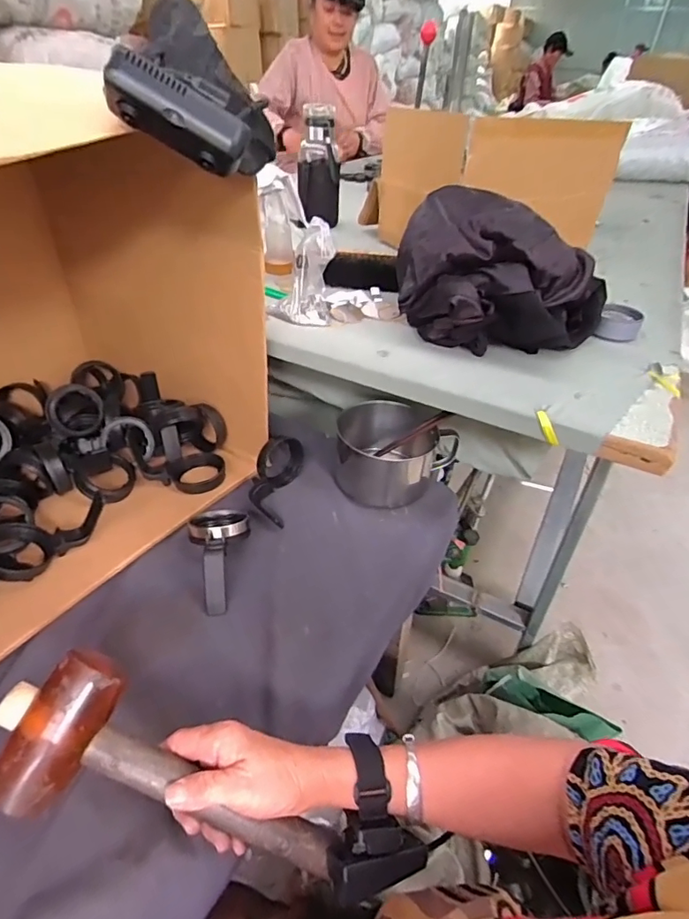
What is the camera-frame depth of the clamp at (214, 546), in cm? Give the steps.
Edges: (217, 509), (224, 613)
Physical span parallel to the image plane ≈ 12.1 cm
Apparent span = √((224 - 217)² + (613 - 509)²) = 104 px
Focal length ≈ 500 px
Distance = focal length × physical span / apparent span = 500 × 12.1 / 104 = 58.2 cm
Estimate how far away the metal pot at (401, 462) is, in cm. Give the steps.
Edges: (336, 445), (459, 445)
Physical span parallel to the image plane ≈ 17.3 cm
Apparent span = 459 - 336 = 123 px
Distance = focal length × physical span / apparent span = 500 × 17.3 / 123 = 70.3 cm
